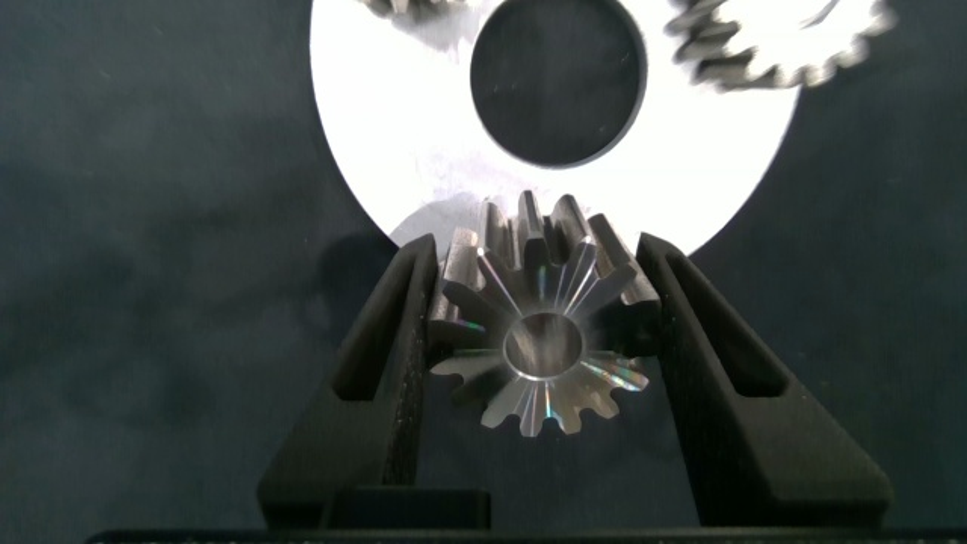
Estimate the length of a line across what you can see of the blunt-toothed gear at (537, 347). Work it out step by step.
Real size ≈ 5.5 cm
Edges: (522, 433), (565, 197)
Size in pixels = √((565 - 522)² + (433 - 197)²) = 240 px
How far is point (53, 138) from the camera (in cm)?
14.7
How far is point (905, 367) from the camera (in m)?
0.182
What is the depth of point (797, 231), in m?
0.162
